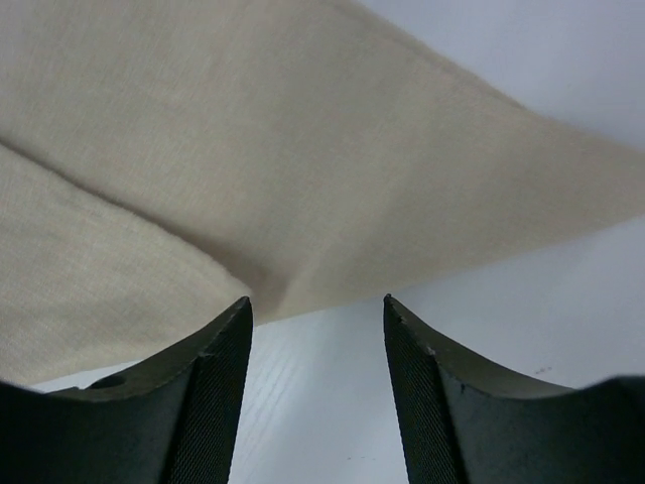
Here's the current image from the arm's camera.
distance from camera to pixel [591, 134]? -> 20.1 centimetres
Find the distance between pixel [501, 345] and the camera. -> 21.7 centimetres
So how far away from us is pixel [143, 202] in this picture? -> 21.0 centimetres
what depth is pixel [371, 67] at -> 20.0 centimetres
